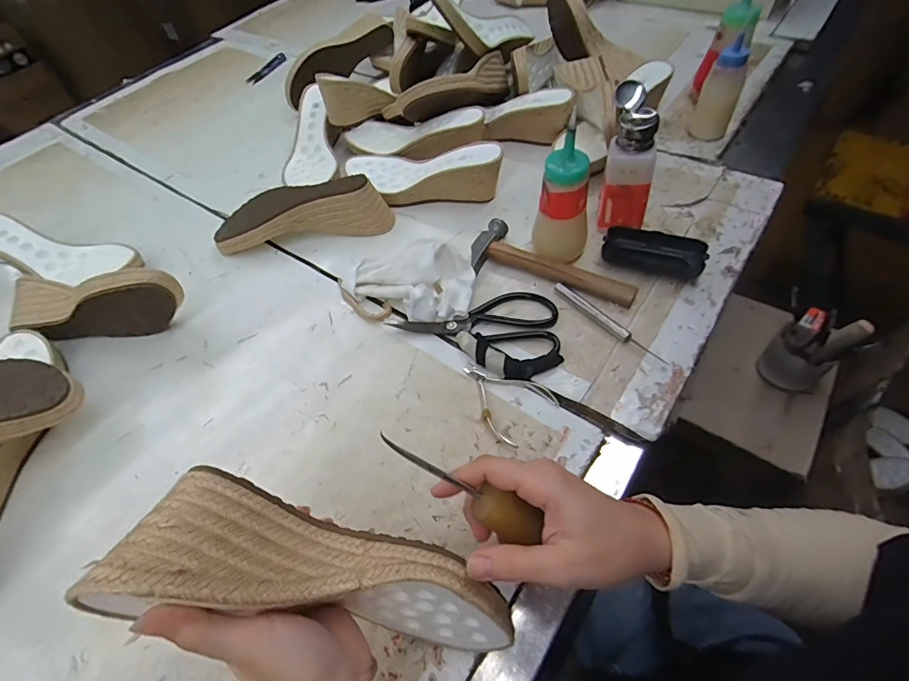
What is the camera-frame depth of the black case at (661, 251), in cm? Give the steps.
Edge pixels: (602, 243), (705, 264)
Real size across the line of sight ≈ 12.4 cm
Apparent size = √((705 - 602)² + (264 - 243)²) = 105 px
Focal length ≈ 440 px
Distance from the camera = focal length × real size / apparent size = 440 × 12.4 / 105 = 52.0 cm
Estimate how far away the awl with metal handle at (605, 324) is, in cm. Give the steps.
Edge pixels: (555, 284), (666, 366)
Real size across the line of sight ≈ 15.1 cm
Apparent size = √((666 - 555)² + (366 - 284)²) = 138 px
Distance from the camera = focal length × real size / apparent size = 440 × 15.1 / 138 = 48.1 cm
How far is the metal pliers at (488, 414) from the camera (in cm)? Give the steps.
Edge pixels: (463, 368), (559, 405)
Real size across the line of sight ≈ 10.4 cm
Apparent size = √((559 - 463)² + (405 - 368)²) = 103 px
Distance from the camera = focal length × real size / apparent size = 440 × 10.4 / 103 = 44.4 cm
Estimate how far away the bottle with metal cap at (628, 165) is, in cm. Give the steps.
Edge pixels: (640, 82), (619, 226)
Real size across the line of sight ≈ 16.8 cm
Apparent size = √((640 - 619)² + (226 - 82)²) = 146 px
Distance from the camera = focal length × real size / apparent size = 440 × 16.8 / 146 = 50.6 cm
